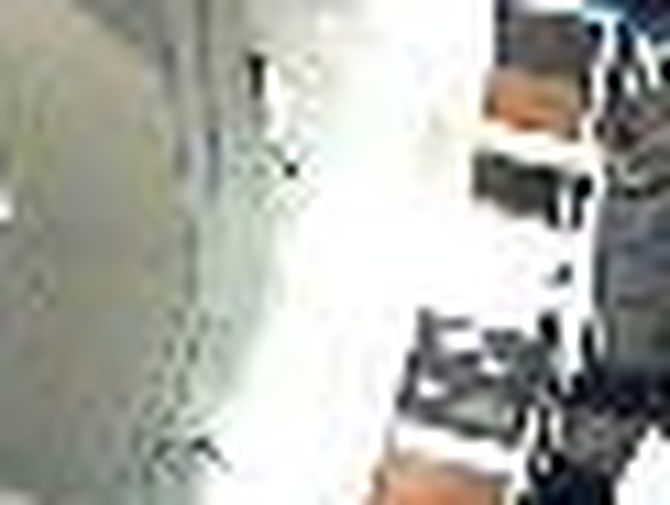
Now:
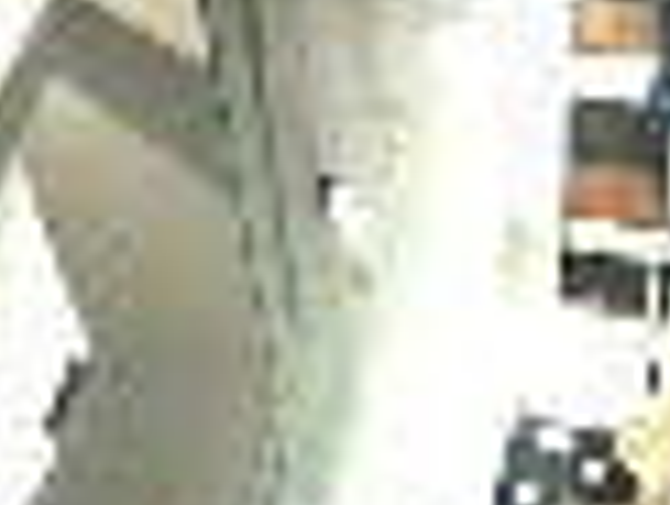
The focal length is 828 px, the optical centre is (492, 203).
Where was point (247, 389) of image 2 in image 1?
[166, 269]
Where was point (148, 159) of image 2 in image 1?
[82, 32]
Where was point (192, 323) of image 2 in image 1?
[113, 202]
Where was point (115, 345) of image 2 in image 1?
[35, 221]
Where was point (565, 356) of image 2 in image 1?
[476, 256]
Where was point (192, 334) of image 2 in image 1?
[113, 213]
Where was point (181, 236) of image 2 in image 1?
[109, 113]
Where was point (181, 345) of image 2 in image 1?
[101, 224]
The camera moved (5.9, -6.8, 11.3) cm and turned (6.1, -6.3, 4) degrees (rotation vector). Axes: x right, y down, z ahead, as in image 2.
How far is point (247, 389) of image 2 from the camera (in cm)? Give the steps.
Same point in image 1: (166, 269)
Lens distortion: too large to triangulate
Estimated depth ≈ 374.0 cm
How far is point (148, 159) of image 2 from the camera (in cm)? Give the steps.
Same point in image 1: (82, 32)
Lens distortion: too large to triangulate
Estimated depth ≈ 368.6 cm
